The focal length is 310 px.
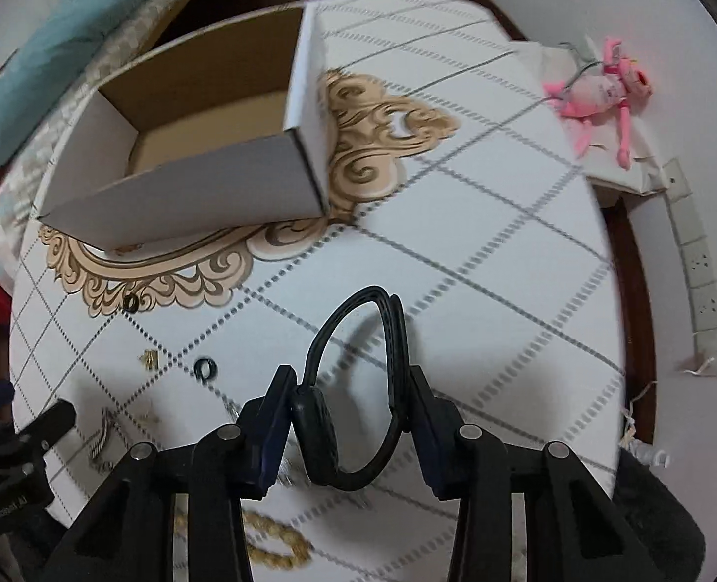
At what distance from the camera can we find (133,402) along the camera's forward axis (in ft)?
0.475

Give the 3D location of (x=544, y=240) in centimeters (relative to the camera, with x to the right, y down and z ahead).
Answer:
(10.7, -2.9, 15.0)

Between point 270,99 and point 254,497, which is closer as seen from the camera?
point 254,497

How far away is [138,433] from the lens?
140mm

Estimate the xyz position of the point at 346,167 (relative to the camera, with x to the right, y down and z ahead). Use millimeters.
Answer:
(-6, -72, 167)

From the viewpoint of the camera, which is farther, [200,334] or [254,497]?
[200,334]

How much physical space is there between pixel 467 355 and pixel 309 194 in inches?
4.25

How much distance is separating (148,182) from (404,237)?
5.05 inches

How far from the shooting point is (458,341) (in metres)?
0.143

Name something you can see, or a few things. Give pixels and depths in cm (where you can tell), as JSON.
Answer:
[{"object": "table", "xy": [499, 266], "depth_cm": 14.9}, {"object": "pink plush toy", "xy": [604, 92]}, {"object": "wall power strip", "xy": [702, 276]}, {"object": "black wristband", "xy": [351, 405], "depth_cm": 14.0}, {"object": "open white cardboard box", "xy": [192, 168], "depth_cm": 10.4}, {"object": "gold earring", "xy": [149, 359], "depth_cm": 15.0}]

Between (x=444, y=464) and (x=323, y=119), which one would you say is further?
(x=323, y=119)

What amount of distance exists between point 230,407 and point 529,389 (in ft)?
0.514

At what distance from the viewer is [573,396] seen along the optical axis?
0.429ft

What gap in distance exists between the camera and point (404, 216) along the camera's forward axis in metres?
0.158

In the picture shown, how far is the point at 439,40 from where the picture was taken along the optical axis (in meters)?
0.193

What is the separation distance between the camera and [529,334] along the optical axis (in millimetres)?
141

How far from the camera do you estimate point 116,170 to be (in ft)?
0.559
